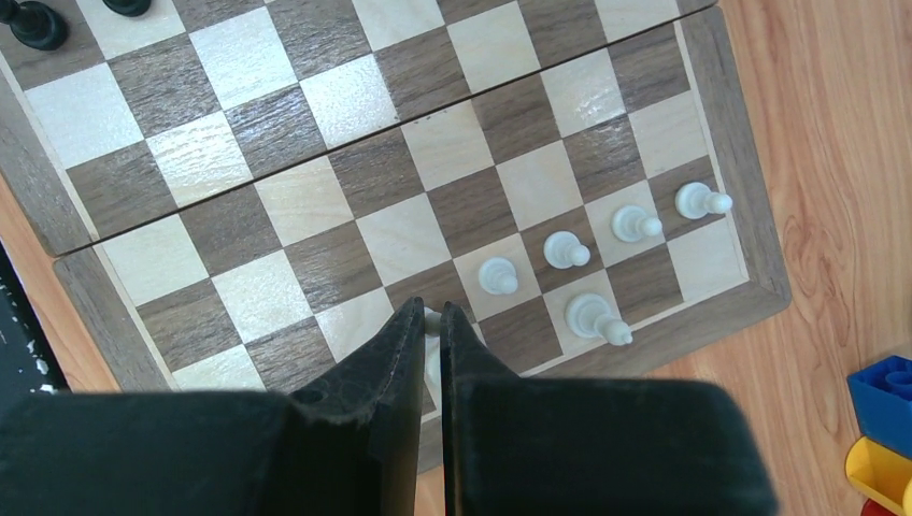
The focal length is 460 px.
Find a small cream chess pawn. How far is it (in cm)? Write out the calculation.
Position in the image: (698, 201)
Edges: (675, 201), (731, 201)
Span in pixels = 731 - 675 = 56 px
Physical span ≈ 2.3 cm
Distance = focal length × physical span / span in pixels = 460 × 2.3 / 56 = 18.9 cm
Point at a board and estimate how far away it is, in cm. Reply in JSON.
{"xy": [195, 96], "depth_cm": 17.3}
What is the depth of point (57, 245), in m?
0.173
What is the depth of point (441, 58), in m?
0.183
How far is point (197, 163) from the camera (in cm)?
17.6
